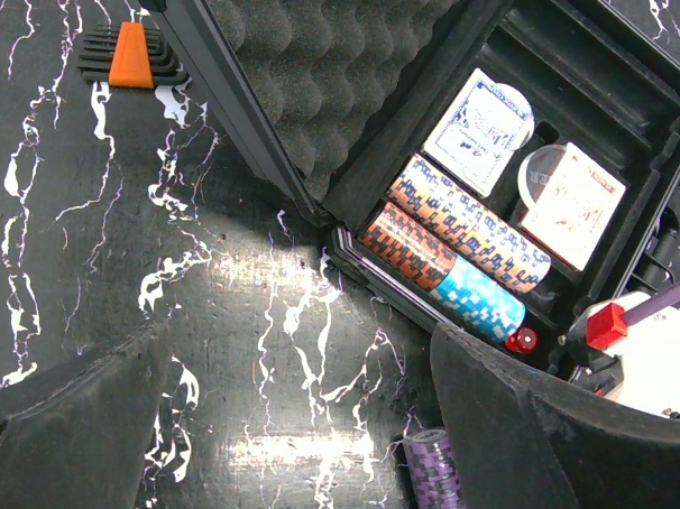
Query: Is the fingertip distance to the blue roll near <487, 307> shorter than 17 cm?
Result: No
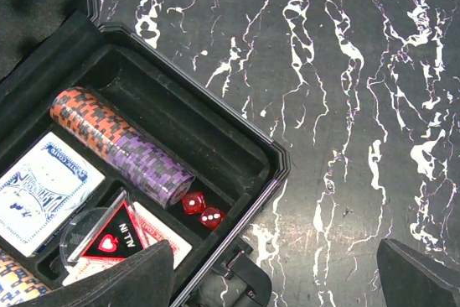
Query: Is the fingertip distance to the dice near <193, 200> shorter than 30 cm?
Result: Yes
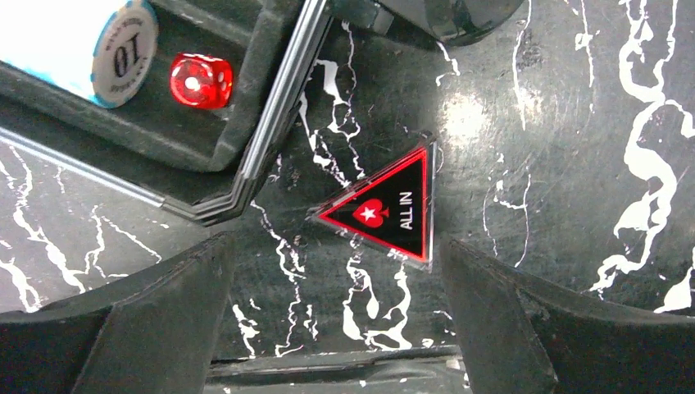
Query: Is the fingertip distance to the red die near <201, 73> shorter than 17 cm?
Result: Yes
